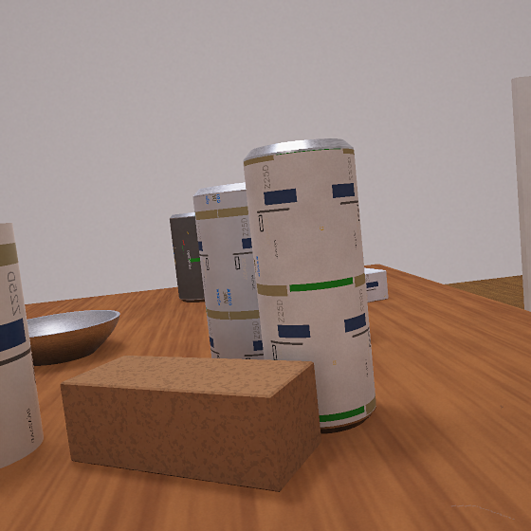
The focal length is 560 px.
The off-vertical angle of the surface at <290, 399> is 0 degrees.
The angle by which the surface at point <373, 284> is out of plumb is 0 degrees.
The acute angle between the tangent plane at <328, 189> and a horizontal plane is 90 degrees.
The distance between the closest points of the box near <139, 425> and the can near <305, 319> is 4 millimetres.
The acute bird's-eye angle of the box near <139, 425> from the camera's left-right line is 26 degrees.
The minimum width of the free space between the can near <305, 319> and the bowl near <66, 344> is 202 millimetres.
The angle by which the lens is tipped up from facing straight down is 84 degrees.
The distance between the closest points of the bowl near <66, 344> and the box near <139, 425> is 154 millimetres.
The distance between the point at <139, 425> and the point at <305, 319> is 84 millimetres.
